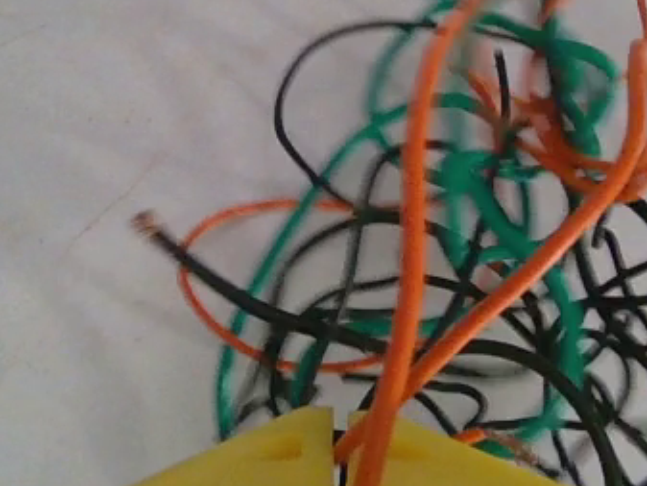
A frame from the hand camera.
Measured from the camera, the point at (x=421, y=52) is 17.9cm away.
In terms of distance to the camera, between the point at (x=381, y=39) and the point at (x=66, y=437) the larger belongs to the point at (x=381, y=39).
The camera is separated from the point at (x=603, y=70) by 18.3cm.
